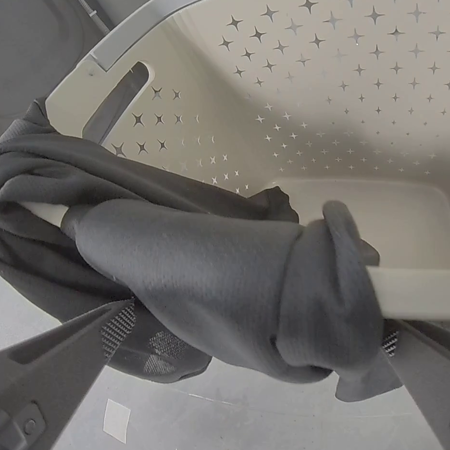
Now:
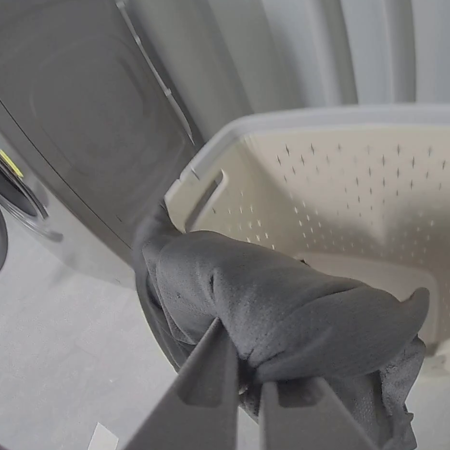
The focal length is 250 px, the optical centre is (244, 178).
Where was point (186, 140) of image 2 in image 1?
hidden
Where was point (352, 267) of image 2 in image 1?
[341, 190]
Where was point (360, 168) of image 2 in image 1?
[342, 33]
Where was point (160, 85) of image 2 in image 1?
[82, 5]
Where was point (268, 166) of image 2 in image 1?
[212, 55]
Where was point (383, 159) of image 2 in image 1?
[373, 13]
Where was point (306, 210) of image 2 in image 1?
[273, 117]
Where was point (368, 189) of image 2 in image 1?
[355, 66]
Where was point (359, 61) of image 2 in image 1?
out of view
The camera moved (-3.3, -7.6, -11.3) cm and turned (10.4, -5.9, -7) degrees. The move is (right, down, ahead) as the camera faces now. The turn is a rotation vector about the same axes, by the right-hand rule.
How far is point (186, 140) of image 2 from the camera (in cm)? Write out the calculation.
Match in image 1: hidden, so can't triangulate
Depth ≈ 68.4 cm
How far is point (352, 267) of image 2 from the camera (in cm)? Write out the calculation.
Match in image 1: (341, 190)
Lens distortion: too large to triangulate
Depth ≈ 49.1 cm
